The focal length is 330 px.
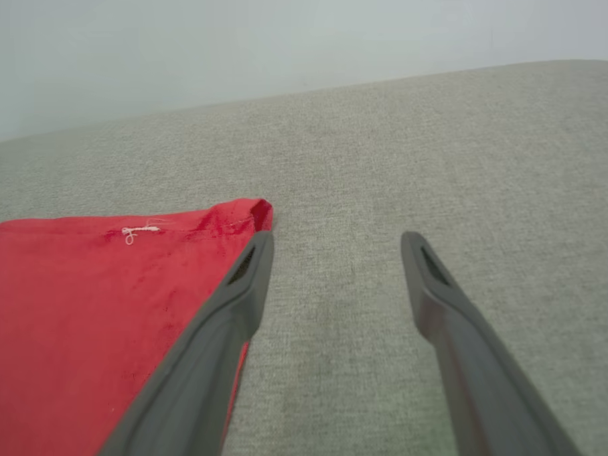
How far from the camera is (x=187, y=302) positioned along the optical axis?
6.55 inches

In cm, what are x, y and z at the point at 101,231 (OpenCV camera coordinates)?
(-12.7, 0.2, 21.6)

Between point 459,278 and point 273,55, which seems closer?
point 459,278

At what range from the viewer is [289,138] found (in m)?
0.259

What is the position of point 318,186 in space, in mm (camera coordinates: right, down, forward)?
(9, -27, 211)

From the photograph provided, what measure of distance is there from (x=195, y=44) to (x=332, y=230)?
1.352ft

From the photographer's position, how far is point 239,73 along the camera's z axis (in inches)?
19.11

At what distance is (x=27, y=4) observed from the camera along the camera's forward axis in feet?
1.431

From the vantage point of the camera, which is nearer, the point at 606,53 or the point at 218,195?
the point at 218,195

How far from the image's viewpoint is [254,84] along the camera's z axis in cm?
49.6

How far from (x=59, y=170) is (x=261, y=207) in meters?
0.219

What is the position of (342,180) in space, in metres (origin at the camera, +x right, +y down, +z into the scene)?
(0.025, -0.031, 0.211)

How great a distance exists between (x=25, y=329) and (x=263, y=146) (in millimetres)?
180

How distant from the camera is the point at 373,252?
169mm

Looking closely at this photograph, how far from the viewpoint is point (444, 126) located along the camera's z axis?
0.764 feet

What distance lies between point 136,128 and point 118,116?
261mm

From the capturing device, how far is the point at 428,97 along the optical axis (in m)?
0.269

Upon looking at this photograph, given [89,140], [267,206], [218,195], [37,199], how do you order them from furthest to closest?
[89,140] > [37,199] > [218,195] > [267,206]

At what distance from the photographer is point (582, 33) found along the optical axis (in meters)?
0.409

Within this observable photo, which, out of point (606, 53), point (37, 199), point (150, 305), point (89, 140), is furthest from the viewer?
point (606, 53)

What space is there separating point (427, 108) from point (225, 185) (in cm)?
16.9

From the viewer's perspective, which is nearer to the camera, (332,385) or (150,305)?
(332,385)

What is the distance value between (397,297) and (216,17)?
1.475 ft
